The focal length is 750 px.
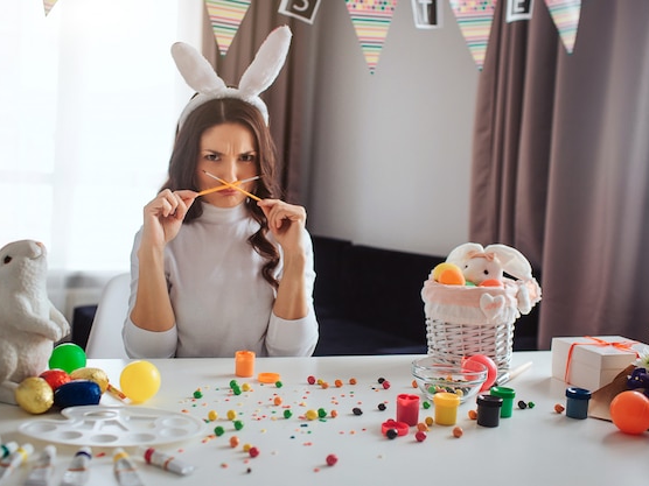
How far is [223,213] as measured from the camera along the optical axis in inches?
69.0

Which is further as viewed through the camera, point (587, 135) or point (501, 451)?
point (587, 135)

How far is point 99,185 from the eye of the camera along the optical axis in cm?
342

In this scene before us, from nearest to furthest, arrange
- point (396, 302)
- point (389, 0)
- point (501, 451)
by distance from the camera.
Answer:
point (501, 451), point (389, 0), point (396, 302)

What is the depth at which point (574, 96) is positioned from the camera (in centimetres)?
247

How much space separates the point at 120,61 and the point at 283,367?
2419 mm

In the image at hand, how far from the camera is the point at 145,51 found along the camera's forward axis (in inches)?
137

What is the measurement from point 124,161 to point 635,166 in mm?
2223

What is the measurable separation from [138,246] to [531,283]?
86 centimetres

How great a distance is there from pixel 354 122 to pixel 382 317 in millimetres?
1119

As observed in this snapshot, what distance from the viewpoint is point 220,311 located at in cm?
169

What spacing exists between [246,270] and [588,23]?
4.72 feet

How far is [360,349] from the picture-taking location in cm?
295

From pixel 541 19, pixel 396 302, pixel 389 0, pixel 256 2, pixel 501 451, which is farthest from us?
pixel 256 2

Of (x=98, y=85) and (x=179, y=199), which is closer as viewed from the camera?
(x=179, y=199)

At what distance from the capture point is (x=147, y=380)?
1.15 metres

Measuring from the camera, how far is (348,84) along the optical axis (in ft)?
12.9

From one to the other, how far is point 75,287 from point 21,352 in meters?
2.44

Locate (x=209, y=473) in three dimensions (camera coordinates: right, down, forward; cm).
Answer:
(-13, 27, 88)

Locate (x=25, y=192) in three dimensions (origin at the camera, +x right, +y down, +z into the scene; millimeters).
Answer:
(-1283, -215, 3215)

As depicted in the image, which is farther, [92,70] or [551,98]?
[92,70]

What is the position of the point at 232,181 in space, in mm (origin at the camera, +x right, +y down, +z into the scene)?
(-206, -139, 1691)

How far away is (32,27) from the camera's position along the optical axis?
3180 mm
